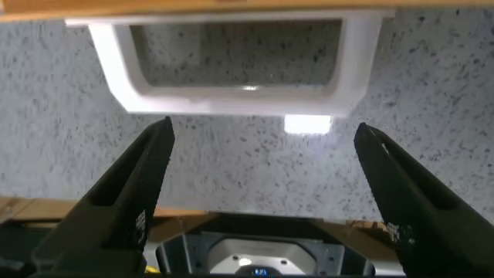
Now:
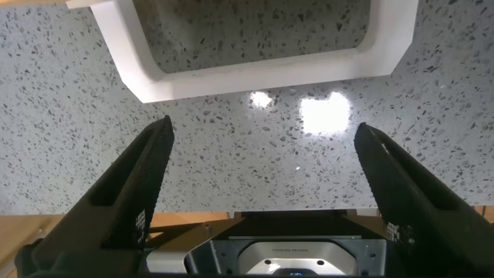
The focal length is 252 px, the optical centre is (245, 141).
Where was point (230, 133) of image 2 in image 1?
[209, 140]
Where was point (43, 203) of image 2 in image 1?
[19, 186]
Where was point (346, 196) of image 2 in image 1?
[309, 206]
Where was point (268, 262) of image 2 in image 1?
[236, 258]
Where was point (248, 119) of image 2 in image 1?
[227, 129]
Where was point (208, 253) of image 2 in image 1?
[180, 246]
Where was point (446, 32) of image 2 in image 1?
[404, 76]
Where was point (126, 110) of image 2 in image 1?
[112, 108]
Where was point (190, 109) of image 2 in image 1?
[174, 115]
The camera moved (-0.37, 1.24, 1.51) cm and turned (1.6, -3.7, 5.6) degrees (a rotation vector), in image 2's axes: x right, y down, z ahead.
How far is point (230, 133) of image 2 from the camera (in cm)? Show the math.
Same point in image 1: (209, 140)
Lens distortion: small
Corrected for the turn = (209, 140) rotated by (-1.6, 3.7, -5.6) degrees = (226, 150)
Disparity in y = 150 - 133 = 17 px
Pixels from centre = 150 - 141 = 9 px
Depth = (focal length · move down - pixels from centre · move ahead) / disparity = (252 · 1.24 - 9 · 1.51) / 17 = (312.48 - 13.59) / 17 = 298.89 / 17 = 17.6 cm
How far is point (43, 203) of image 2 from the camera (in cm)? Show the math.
Same point in image 1: (19, 186)
Lens distortion: small
Corrected for the turn = (19, 186) rotated by (-1.6, 3.7, -5.6) degrees = (51, 211)
Disparity in x = 51 - 43 = 8 px, too small to triangulate
Estimated depth ≈ 25.4 cm
